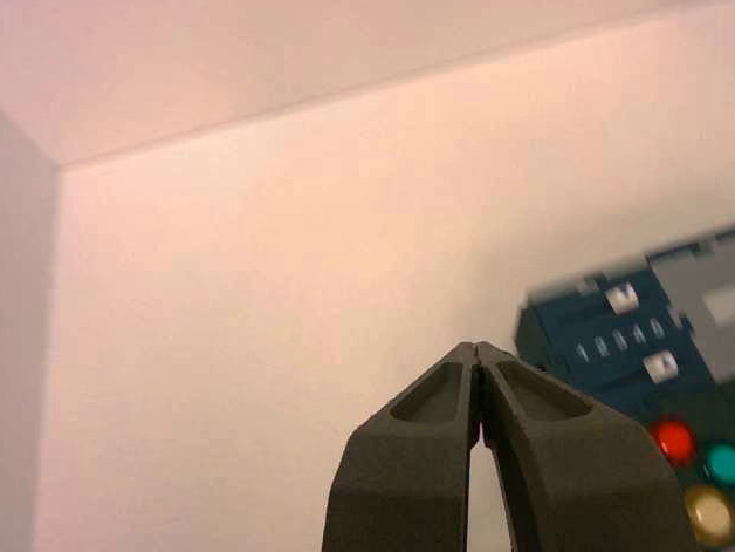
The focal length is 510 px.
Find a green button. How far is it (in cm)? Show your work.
Pixel: (723, 458)
Endpoints: (725, 443), (725, 484)
Size in pixels = 484 - 443 = 41 px
Actual size: about 2.5 cm
Depth = focal length * actual size / size in pixels = 510 * 2.5 / 41 = 31.1 cm
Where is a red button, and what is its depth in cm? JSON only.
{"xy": [672, 435], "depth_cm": 33.1}
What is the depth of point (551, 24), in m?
0.62
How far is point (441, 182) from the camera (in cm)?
54.4
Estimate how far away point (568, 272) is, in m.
0.49
